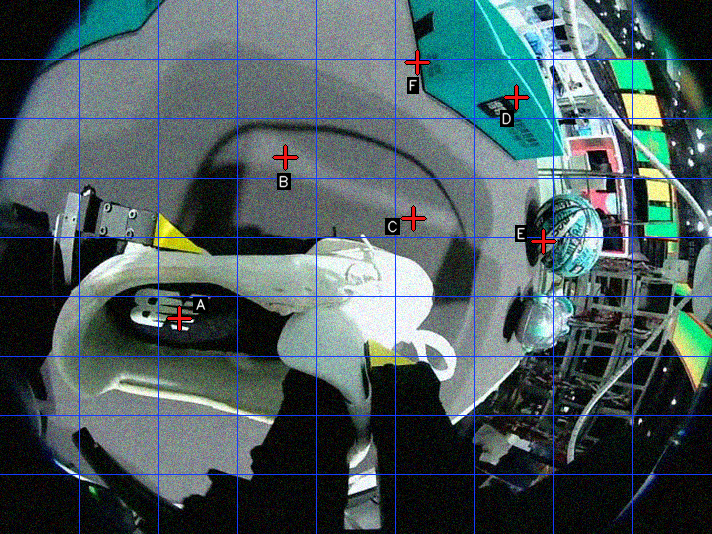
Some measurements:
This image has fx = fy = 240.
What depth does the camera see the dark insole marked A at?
11.4 cm
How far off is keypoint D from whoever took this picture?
23.0 cm
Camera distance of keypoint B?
18.9 cm
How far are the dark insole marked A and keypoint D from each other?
45.6 cm
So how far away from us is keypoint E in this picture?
47.7 cm
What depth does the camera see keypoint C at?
27.6 cm
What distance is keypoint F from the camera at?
27.0 cm
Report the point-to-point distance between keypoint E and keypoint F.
51.0 cm
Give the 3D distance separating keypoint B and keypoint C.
16.2 cm
